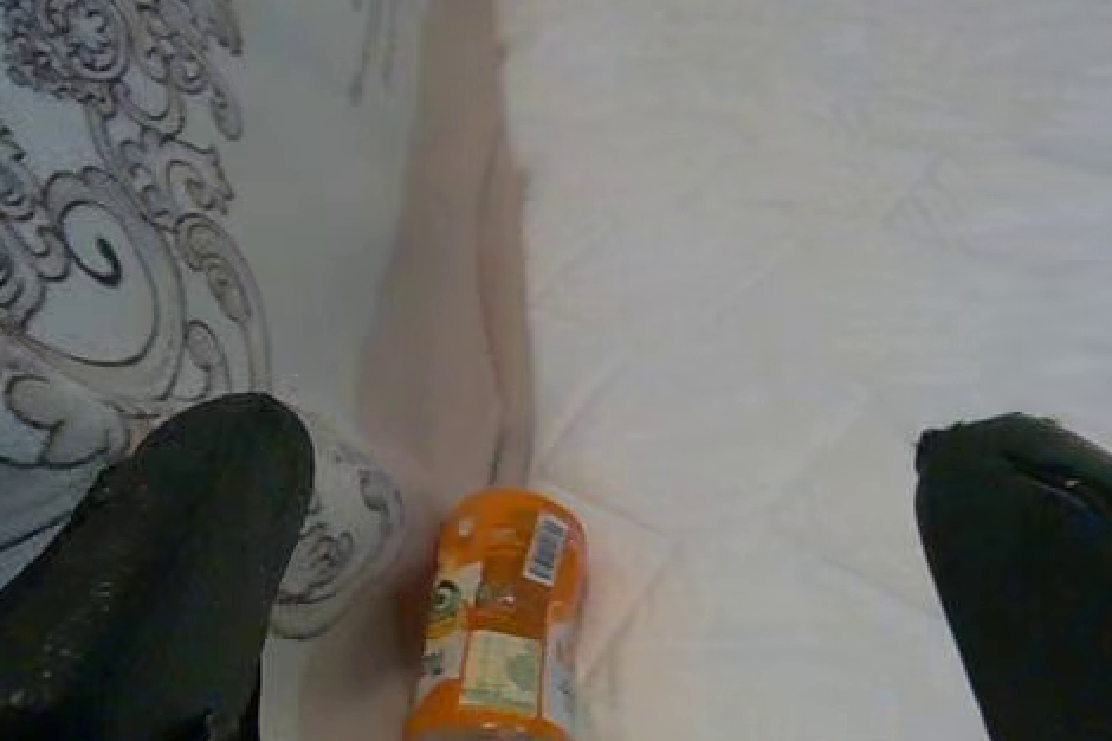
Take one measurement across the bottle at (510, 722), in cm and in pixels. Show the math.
Actual size ~ 4.9 cm
Edges: (411, 712), (571, 729)
Size in the image = sqrt((571 - 411)**2 + (729 - 712)**2) = 161 px
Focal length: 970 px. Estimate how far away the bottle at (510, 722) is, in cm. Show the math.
Depth = focal length * actual size / size in the image = 970 * 4.9 / 161 = 29.5 cm
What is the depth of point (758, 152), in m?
0.576
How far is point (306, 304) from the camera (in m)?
0.333
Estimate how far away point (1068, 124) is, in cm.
51.8
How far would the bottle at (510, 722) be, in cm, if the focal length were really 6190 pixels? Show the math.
Depth = focal length * actual size / size in the image = 6190 * 4.9 / 161 = 188.4 cm
